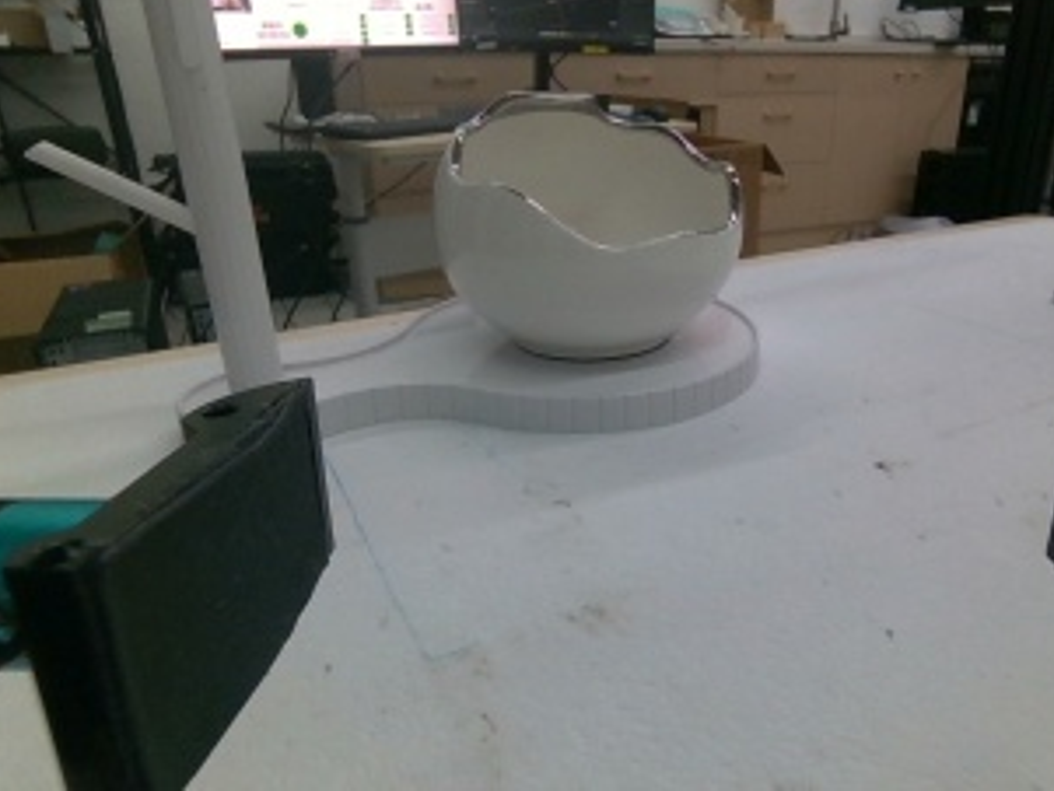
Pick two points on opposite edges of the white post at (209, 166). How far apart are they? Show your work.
Physical size ≈ 1.8 cm
Opposite edges: (184, 172), (238, 160)
Size in the image = √((238 − 184)² + (172 − 160)²) = 55 px
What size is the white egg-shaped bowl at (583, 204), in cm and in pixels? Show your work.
Physical size ≈ 12.3 cm
Opposite edges: (439, 175), (719, 287)
Size in the image = √((719 − 439)² + (287 − 175)²) = 302 px
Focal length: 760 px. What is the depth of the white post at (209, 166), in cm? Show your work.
Depth = focal length × physical size / size in the image = 760 × 1.8 / 55 = 24.9 cm
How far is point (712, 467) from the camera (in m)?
0.273
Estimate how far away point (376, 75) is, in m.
2.293
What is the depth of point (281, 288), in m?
2.439
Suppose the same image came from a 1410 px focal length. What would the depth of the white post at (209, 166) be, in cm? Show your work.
Depth = focal length × physical size / size in the image = 1410 × 1.8 / 55 = 46.1 cm
